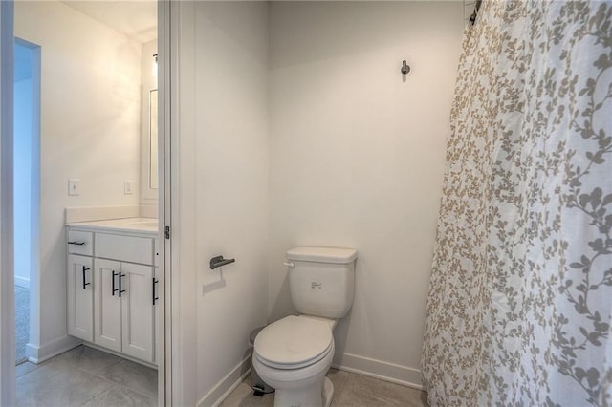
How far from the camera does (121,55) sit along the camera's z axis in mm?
2119

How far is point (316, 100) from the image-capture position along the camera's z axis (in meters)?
1.77

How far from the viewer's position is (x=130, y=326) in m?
1.59

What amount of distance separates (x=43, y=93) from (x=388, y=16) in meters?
2.27

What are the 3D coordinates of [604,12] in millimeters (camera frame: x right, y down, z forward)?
(547, -349, 473)

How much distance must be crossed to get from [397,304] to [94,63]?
2.79 meters

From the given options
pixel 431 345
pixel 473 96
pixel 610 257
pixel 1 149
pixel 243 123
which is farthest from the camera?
pixel 243 123

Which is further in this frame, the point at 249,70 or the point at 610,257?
the point at 249,70

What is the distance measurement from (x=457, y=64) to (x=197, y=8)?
1.40 meters

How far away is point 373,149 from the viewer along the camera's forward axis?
1.64m

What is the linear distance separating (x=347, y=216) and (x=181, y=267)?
1.02 meters

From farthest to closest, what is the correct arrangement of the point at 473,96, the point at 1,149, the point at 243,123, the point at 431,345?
the point at 243,123
the point at 431,345
the point at 473,96
the point at 1,149

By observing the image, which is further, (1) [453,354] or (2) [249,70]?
(2) [249,70]

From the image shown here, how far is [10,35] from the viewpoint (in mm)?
654

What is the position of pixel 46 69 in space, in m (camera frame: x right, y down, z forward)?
(-1.71, -0.89, 1.71)

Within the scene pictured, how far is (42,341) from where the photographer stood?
1675mm

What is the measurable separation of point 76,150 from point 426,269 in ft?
8.28

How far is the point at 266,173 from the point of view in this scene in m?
1.89

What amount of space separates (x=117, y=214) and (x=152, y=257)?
0.89m

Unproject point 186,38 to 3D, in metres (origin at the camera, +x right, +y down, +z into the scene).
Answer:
(-0.56, -0.77, 1.21)

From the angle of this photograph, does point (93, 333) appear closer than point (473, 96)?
No

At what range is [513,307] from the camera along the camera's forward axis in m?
0.72

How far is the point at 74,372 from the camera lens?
161 centimetres
